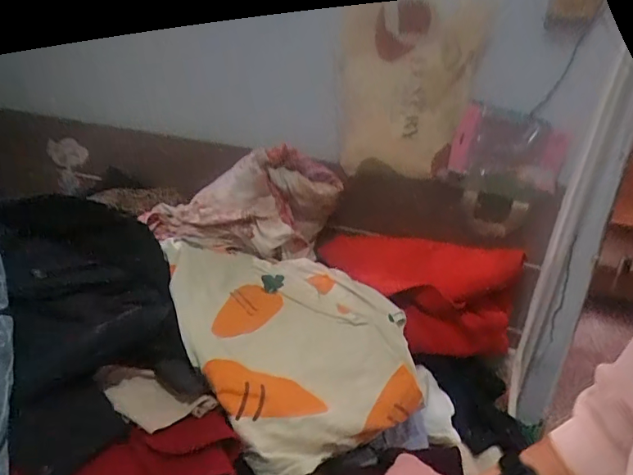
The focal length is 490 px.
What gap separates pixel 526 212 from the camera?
106.7 centimetres

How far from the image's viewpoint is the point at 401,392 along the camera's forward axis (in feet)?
2.67

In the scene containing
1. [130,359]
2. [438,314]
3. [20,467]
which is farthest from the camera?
[438,314]

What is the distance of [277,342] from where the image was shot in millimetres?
811

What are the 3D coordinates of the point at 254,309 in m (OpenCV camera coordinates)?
(-0.112, 0.129, 0.876)

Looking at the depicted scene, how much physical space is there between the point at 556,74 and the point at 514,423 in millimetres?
792

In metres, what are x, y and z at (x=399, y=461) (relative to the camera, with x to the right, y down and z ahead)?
(0.125, 0.338, 0.734)

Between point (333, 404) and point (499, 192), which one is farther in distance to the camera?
point (499, 192)

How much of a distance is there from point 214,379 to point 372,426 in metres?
0.26

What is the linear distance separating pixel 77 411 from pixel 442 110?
89.5 cm

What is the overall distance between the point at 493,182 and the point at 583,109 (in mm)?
239

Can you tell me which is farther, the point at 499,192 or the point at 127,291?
the point at 499,192

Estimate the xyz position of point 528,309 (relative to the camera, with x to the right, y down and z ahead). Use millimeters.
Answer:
(476, 163, 1092)

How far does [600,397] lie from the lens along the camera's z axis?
0.41 meters

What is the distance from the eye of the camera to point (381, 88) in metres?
1.18

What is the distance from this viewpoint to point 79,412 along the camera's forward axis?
61.8 centimetres

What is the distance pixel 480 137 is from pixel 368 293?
0.44 metres

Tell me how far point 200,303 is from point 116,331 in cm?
17.1

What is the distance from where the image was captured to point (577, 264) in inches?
46.18

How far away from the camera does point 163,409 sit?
67.9 cm

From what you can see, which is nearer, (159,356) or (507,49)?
(159,356)

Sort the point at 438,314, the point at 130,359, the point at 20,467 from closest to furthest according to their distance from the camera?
the point at 20,467
the point at 130,359
the point at 438,314

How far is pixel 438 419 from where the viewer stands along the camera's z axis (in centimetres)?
96.5
